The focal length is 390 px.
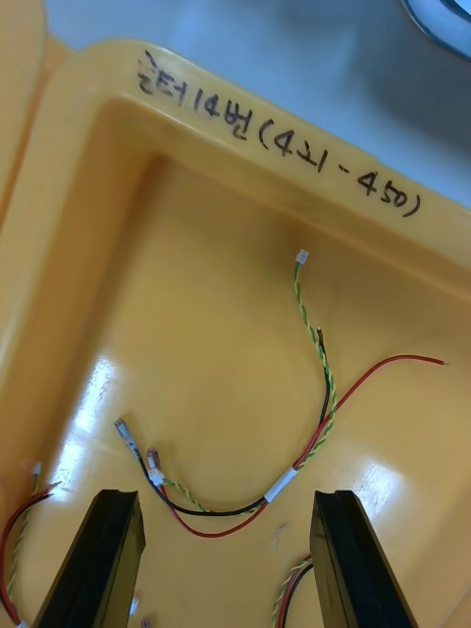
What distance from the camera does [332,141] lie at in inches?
4.25

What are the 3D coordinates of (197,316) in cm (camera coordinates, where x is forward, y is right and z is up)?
(18.6, -1.4, -0.1)

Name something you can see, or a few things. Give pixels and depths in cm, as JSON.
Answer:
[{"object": "orange-looking bin", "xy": [178, 325], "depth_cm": 18.7}]

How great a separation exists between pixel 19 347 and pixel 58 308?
2.4 cm

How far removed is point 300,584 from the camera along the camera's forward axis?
0.226 meters

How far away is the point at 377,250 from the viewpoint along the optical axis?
0.179 m

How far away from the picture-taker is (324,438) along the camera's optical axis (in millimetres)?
201

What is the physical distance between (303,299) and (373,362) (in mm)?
49

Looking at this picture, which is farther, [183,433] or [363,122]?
[183,433]

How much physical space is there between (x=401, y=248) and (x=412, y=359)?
0.074 meters

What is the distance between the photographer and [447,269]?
13.4cm

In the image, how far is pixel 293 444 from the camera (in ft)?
0.669

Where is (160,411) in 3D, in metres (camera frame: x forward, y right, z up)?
(0.198, -0.034, -0.050)

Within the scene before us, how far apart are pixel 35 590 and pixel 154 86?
267 millimetres

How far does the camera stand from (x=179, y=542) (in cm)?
21.7

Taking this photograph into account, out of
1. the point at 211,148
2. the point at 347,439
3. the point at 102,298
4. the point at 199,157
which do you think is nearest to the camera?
the point at 211,148

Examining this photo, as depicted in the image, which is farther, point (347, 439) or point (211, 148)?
point (347, 439)

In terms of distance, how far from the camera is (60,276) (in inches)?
5.24
